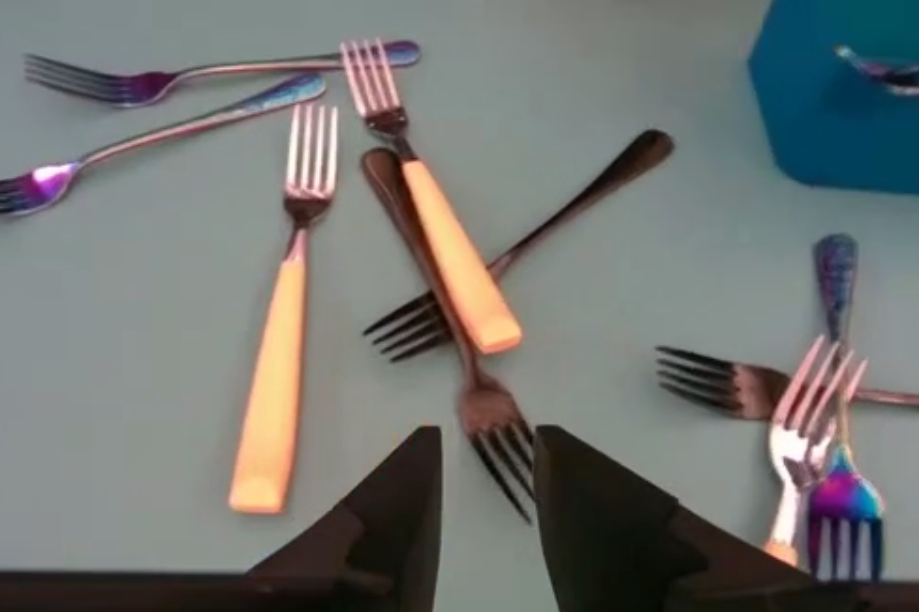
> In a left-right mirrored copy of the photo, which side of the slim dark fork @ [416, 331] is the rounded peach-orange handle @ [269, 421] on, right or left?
Right.
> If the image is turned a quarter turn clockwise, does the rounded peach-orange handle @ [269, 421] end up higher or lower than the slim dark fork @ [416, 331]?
Higher.
